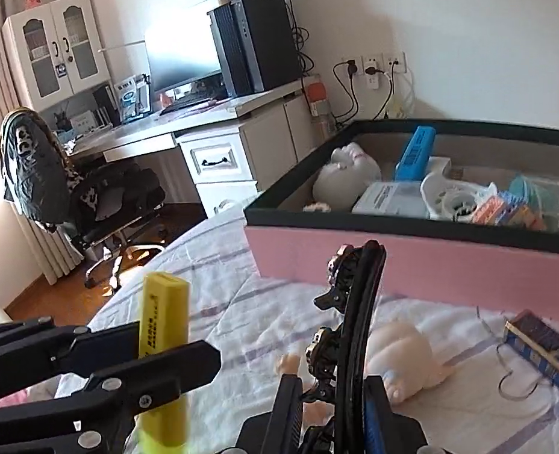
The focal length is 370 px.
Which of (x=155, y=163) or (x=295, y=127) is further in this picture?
(x=155, y=163)

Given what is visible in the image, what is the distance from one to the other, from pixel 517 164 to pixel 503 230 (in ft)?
0.76

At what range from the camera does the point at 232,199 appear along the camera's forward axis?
1319 millimetres

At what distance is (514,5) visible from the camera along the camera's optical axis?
0.92 meters

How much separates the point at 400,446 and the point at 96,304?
1984mm

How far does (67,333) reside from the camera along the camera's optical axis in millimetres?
138

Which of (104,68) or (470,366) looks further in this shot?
(104,68)

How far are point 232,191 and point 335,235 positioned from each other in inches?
42.73

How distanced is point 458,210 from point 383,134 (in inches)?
7.91

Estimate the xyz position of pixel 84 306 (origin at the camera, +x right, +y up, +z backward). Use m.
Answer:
(-1.073, -0.377, -1.785)

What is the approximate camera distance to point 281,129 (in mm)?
1307

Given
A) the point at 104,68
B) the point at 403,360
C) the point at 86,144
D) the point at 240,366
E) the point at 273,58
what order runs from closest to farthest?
the point at 403,360 → the point at 240,366 → the point at 273,58 → the point at 86,144 → the point at 104,68

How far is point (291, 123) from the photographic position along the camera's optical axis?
4.435 feet

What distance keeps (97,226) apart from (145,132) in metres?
0.59

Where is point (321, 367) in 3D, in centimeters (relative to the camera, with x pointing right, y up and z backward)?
(1.3, -4.4, -11.1)

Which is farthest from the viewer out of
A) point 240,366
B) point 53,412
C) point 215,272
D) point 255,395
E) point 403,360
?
point 215,272

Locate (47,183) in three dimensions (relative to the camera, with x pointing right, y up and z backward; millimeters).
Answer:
(-1058, 242, -1449)

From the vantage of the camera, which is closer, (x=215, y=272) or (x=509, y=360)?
(x=509, y=360)

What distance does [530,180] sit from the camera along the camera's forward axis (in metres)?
0.22

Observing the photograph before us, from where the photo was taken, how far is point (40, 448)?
2.83 inches

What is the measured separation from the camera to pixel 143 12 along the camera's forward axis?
179.5 centimetres

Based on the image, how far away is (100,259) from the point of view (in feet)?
6.50

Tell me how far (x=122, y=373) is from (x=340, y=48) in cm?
150.7
